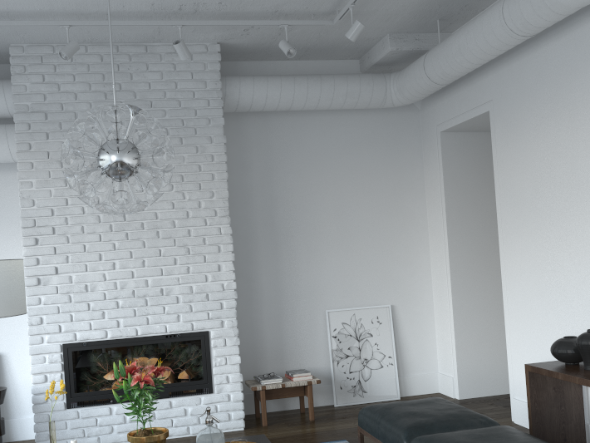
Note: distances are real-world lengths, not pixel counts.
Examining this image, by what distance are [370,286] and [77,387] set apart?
280cm

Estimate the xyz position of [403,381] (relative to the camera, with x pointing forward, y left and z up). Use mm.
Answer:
(6962, -1030, -1516)

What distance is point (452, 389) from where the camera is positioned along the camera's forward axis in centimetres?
674

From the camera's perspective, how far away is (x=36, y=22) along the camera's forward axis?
5178 mm

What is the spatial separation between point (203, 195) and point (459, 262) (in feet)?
7.98

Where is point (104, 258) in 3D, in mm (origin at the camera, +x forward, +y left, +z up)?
(5857, 1523, -292)

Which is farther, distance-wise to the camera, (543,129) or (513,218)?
(513,218)

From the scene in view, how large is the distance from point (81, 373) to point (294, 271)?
2108 mm

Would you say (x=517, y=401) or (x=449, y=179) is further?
(x=449, y=179)

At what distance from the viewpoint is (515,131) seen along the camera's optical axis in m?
5.47

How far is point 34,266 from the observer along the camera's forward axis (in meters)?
5.75

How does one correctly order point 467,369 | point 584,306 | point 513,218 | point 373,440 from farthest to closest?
point 467,369
point 513,218
point 584,306
point 373,440

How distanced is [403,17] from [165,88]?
6.52ft

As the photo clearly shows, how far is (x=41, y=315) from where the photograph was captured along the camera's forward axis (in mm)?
5742

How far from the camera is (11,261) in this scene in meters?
2.60

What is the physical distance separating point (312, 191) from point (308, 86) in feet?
3.29

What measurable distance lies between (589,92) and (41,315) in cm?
426

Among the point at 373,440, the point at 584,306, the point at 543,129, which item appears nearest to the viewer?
the point at 373,440

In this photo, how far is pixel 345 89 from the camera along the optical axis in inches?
256

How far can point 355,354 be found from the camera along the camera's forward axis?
682cm

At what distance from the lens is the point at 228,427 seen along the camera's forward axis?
5995 mm

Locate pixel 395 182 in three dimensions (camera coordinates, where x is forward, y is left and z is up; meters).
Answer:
(7.07, -0.96, 0.37)

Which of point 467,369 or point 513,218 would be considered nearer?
point 513,218
